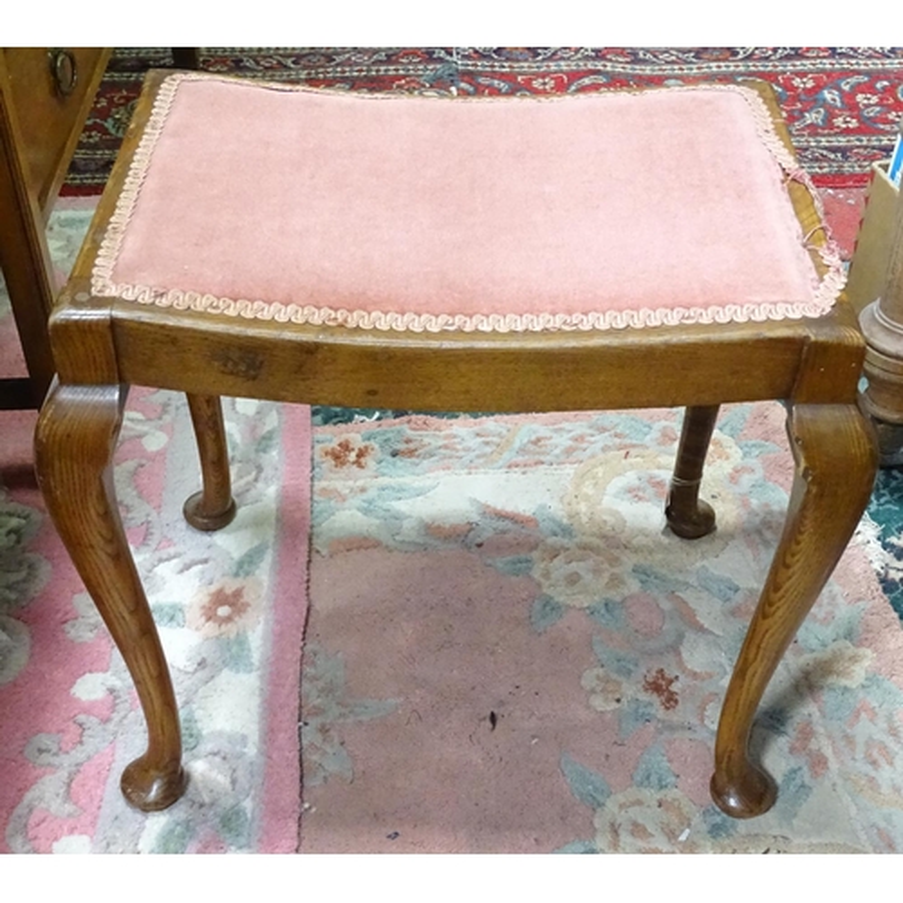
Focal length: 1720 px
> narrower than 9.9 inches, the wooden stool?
Nope.
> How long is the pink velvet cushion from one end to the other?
Around 19.1 inches.
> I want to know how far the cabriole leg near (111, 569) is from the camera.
Around 46.3 inches.
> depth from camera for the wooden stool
Around 43.2 inches.
